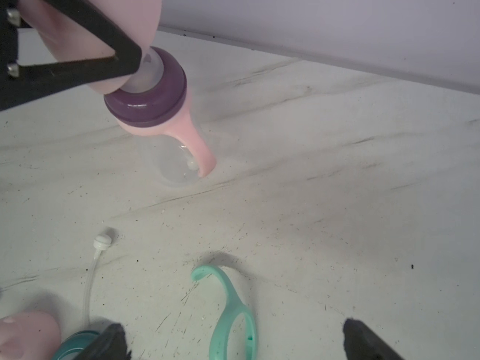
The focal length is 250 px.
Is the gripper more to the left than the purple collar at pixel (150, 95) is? Nope
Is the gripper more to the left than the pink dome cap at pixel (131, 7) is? Nope
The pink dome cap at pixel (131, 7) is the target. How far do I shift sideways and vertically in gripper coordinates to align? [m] Left: 0.060 metres and up: 0.114 metres
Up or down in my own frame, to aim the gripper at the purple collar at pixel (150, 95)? Up
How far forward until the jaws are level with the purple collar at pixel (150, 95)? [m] About 0.135 metres
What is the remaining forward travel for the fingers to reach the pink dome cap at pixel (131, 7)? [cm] About 11.0 centimetres
